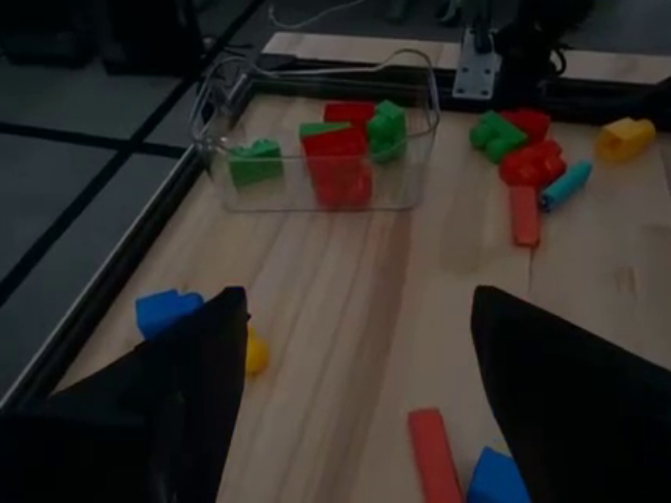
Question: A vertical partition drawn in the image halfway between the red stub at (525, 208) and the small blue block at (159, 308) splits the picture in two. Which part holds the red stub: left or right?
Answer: right

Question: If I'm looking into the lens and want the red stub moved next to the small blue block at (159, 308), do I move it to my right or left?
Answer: right

